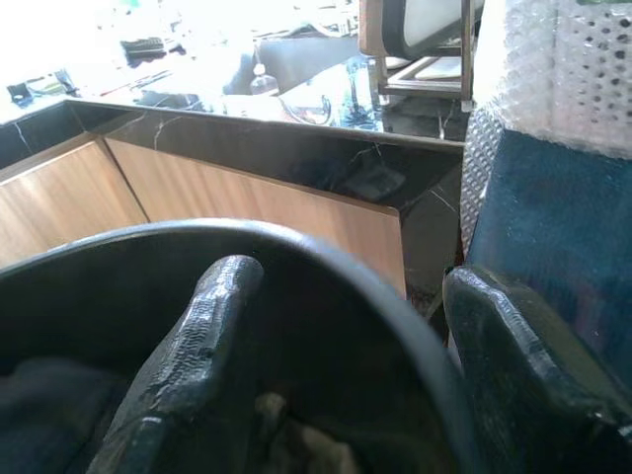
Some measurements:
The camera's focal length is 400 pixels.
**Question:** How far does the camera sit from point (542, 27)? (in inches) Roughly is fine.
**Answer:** 7 in

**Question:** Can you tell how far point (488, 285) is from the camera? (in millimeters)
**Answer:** 81 mm

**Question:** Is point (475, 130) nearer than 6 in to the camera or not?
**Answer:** No

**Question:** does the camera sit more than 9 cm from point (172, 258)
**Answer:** Yes

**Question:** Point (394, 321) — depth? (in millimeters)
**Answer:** 126 mm

